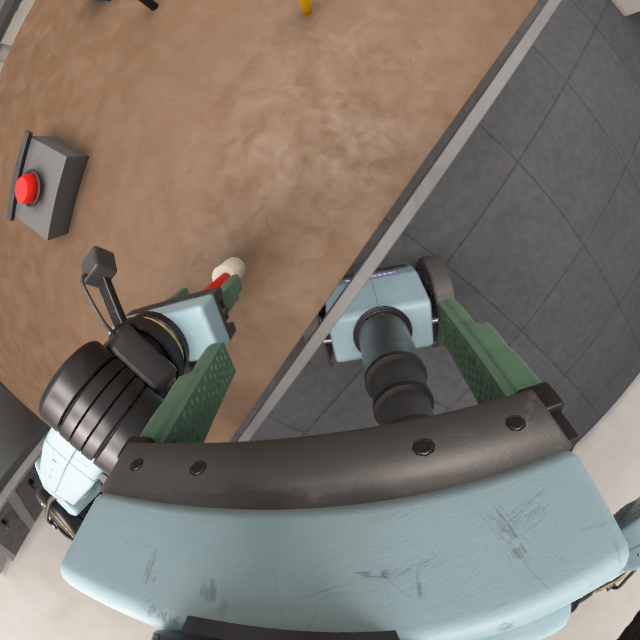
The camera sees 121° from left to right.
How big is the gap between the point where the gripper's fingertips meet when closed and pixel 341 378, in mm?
1388

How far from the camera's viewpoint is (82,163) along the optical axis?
14.18 inches

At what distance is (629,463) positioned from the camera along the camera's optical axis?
120.5 cm

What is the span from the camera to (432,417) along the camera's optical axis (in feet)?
0.199

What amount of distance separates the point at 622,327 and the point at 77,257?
104.14 inches

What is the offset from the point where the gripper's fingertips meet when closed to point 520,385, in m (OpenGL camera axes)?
(0.055, -0.010, 0.077)

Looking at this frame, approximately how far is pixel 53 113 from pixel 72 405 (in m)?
0.616

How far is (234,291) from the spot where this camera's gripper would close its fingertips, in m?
0.193

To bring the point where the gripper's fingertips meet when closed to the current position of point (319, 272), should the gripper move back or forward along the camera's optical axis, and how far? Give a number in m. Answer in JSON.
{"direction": "forward", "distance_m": 0.299}

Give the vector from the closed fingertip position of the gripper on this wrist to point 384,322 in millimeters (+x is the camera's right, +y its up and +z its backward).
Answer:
(183, 3, -718)

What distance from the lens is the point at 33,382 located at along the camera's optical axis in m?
0.618

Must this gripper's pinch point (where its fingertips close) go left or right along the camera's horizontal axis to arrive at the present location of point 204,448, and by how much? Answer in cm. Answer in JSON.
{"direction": "left", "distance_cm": 3.4}

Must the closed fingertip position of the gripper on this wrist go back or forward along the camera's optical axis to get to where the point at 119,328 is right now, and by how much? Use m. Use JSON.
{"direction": "forward", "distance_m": 0.044}

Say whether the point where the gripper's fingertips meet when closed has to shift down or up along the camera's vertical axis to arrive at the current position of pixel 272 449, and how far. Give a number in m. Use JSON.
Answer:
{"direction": "down", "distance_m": 0.019}

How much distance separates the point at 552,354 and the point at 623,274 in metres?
0.716

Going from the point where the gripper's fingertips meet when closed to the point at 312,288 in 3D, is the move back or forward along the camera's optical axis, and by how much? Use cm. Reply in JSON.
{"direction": "forward", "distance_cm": 31.0}

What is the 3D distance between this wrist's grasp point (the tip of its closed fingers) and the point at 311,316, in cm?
33.1

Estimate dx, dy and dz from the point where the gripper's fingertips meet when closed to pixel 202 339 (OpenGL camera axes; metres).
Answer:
(-0.100, -0.006, -0.079)

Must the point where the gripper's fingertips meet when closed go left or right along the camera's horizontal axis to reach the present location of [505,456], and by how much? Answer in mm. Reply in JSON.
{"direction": "right", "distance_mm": 30}

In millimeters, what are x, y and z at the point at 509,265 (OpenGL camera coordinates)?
(886, 255, -1208)
